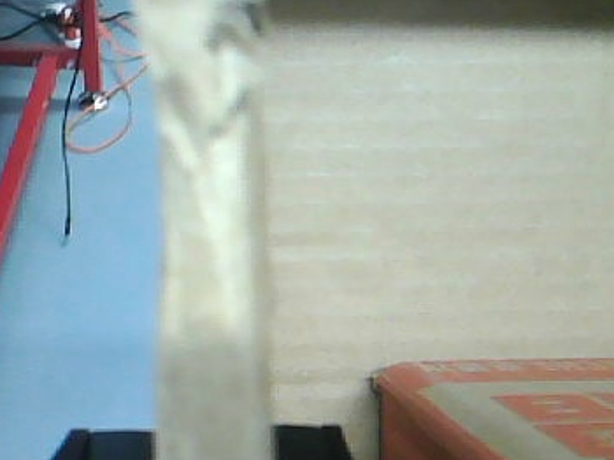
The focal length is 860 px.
What's the z-distance of the point at [179, 190] from the camera? Roughly is fine.
Answer:
Roughly 0.08 meters.
What's the z-distance of the point at [241, 336] from the camera? Roughly is fine.
Answer:
Roughly 0.08 meters.
What's the z-distance of the point at [209, 178] from the camera? Roughly is fine.
Answer:
Roughly 0.08 meters.
